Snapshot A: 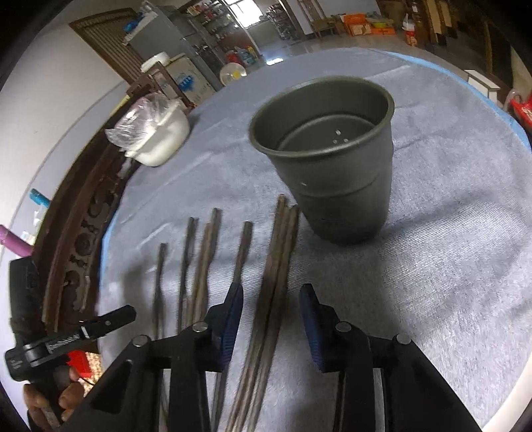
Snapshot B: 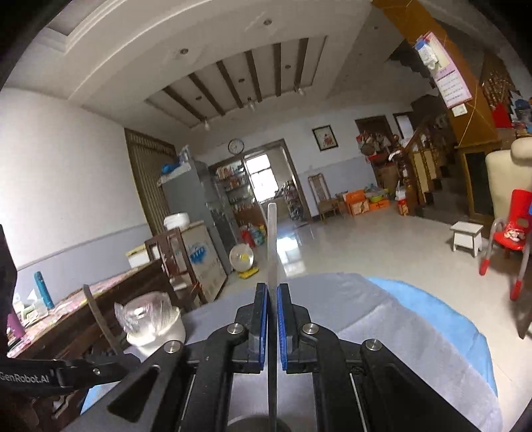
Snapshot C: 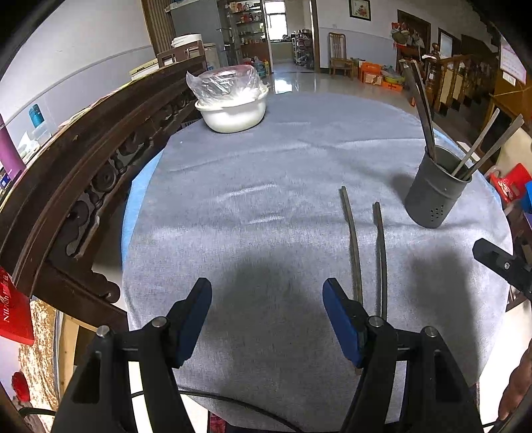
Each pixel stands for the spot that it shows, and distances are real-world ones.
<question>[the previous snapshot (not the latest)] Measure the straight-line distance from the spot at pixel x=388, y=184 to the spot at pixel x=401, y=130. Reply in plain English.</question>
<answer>Looks like 1781 mm.</answer>
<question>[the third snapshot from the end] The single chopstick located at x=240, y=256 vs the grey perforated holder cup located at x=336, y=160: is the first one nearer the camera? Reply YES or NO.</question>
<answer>NO.</answer>
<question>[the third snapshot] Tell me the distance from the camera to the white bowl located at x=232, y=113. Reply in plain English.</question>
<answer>Depth: 393 mm.</answer>
